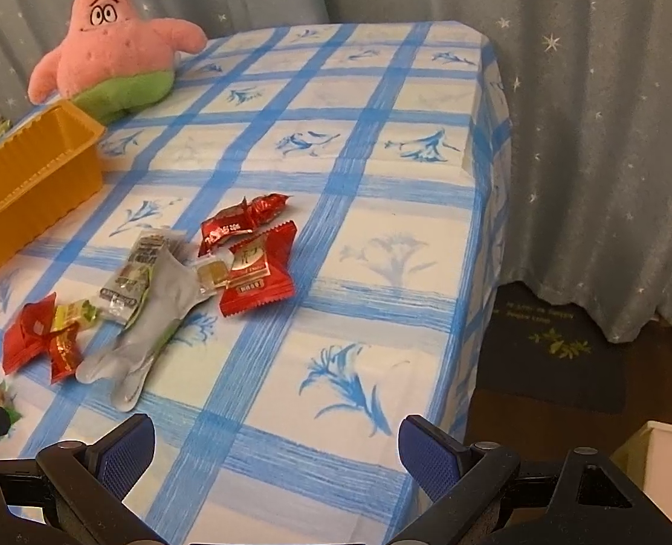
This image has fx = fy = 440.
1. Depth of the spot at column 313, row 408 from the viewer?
Roughly 236 millimeters from the viewpoint.
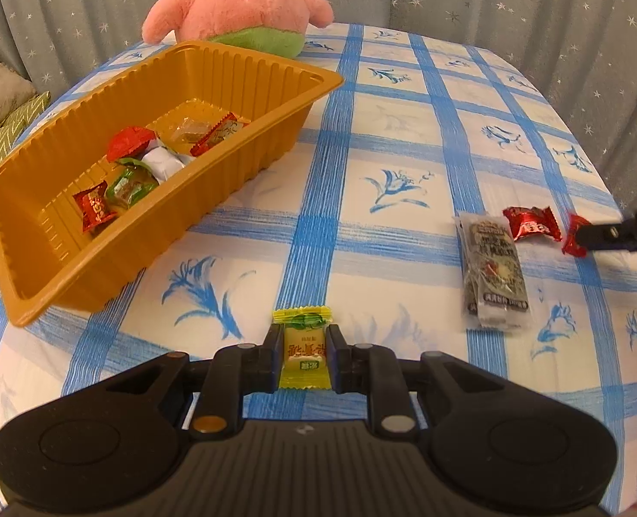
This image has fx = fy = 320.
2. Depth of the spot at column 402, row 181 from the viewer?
Roughly 248 millimeters from the viewpoint.
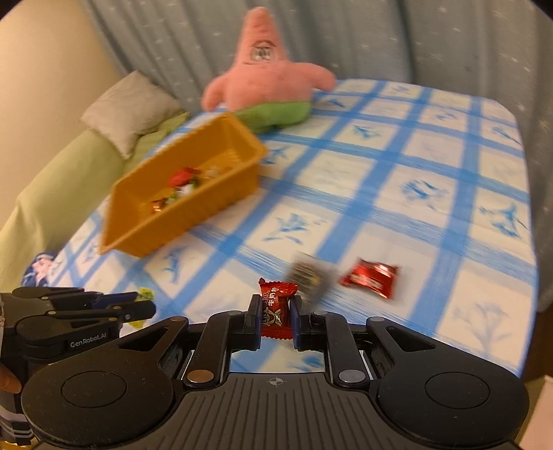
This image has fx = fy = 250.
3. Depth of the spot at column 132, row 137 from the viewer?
Roughly 1043 millimeters from the viewpoint.
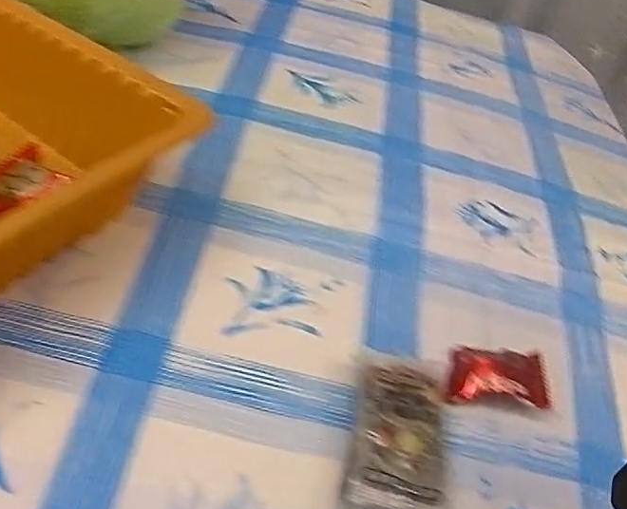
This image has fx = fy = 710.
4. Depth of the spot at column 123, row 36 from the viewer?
Roughly 475 millimeters from the viewpoint.
